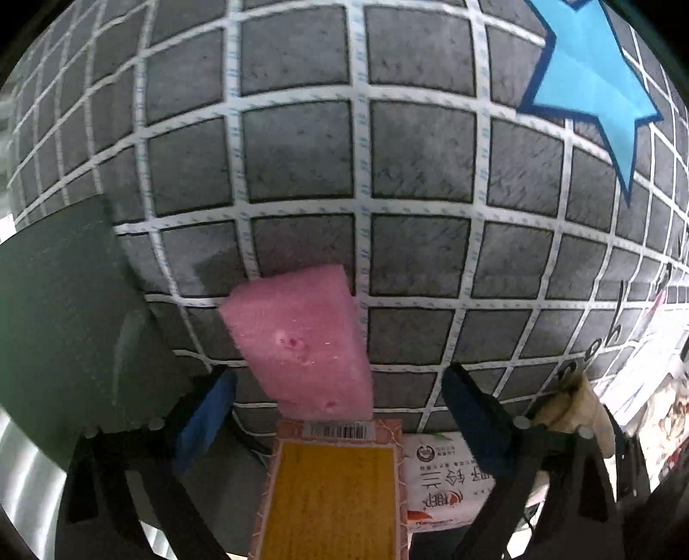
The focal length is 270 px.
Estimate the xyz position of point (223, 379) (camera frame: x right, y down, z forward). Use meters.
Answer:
(-0.044, 0.033, 0.091)

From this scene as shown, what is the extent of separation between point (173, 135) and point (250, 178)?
0.126 feet

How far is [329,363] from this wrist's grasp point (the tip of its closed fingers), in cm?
3.8

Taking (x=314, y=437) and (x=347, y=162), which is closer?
(x=347, y=162)

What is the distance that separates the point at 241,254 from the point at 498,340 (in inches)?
4.77

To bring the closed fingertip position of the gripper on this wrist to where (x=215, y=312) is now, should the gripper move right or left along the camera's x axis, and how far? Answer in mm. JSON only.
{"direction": "left", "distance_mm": 56}

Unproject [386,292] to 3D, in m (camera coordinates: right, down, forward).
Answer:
(0.019, -0.001, 0.101)

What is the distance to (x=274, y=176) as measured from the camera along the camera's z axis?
0.266 feet

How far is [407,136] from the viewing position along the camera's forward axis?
7.1 centimetres

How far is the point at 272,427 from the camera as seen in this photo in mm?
161

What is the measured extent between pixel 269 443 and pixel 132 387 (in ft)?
0.391

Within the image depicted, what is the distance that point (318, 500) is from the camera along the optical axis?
0.106 meters

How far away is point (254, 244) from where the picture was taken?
0.308 feet

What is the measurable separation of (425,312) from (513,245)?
1.83 inches

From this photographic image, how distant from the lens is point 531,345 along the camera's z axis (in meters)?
0.110

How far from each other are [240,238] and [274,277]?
0.020 meters

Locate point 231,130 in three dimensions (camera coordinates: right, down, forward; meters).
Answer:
(-0.036, -0.056, 0.073)

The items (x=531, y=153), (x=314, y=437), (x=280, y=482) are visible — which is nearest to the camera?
(x=531, y=153)

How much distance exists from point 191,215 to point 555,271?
0.155m

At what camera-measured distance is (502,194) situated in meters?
0.077

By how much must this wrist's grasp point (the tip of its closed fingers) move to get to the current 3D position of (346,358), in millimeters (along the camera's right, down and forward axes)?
(3, -12, -38)

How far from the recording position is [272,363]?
97mm

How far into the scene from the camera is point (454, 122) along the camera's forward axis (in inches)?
2.62

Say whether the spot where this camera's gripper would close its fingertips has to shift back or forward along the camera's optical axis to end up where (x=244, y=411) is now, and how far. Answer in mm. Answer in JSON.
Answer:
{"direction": "forward", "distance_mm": 22}

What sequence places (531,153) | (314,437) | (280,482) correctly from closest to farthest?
(531,153), (280,482), (314,437)

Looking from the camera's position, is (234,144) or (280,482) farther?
(280,482)

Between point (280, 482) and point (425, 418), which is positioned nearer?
point (280, 482)
